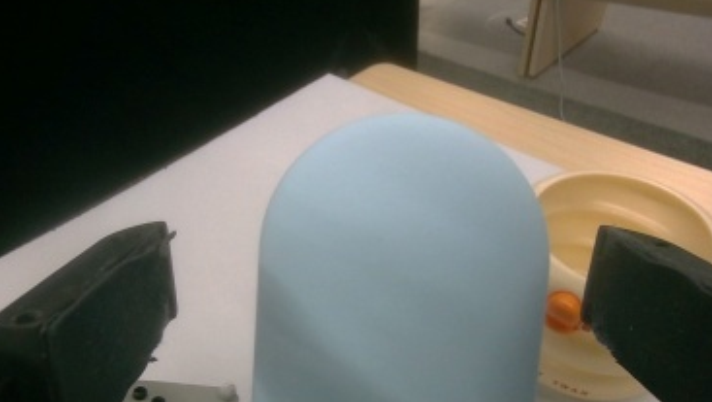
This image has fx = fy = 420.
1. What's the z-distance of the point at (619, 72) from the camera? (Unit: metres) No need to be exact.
1.77 metres or so.
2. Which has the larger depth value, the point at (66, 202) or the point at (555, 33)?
The point at (555, 33) is further away.
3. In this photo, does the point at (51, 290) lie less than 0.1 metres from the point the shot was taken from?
yes
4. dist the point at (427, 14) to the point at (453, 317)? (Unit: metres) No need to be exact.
That's roughly 2.59 metres.
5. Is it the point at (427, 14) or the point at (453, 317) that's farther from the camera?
The point at (427, 14), I'd say.
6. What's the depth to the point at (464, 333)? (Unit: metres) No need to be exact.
The camera is 0.09 metres from the point at (464, 333).
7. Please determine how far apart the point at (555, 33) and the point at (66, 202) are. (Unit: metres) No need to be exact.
Around 1.78 metres.
